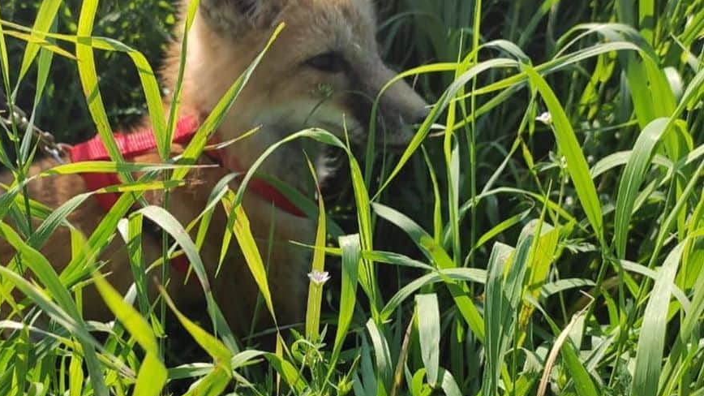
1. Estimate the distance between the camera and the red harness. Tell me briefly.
Close to 737mm.
